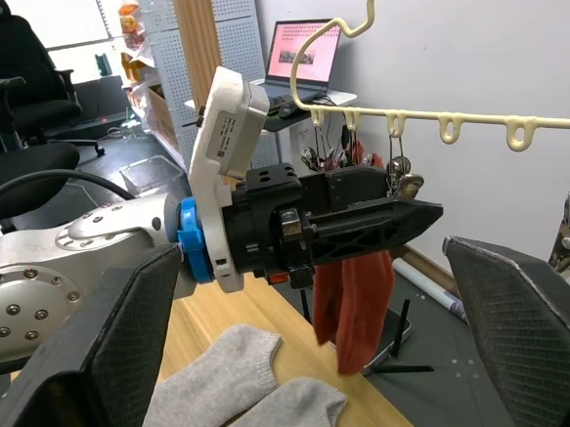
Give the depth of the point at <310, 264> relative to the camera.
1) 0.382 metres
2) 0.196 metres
2
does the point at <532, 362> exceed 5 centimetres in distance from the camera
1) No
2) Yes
2
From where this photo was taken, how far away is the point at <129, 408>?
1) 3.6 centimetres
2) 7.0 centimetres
2
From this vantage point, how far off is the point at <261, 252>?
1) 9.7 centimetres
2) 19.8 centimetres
2
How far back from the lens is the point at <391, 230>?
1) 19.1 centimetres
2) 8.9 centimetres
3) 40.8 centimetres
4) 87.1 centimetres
1
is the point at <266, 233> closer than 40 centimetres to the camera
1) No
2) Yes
2
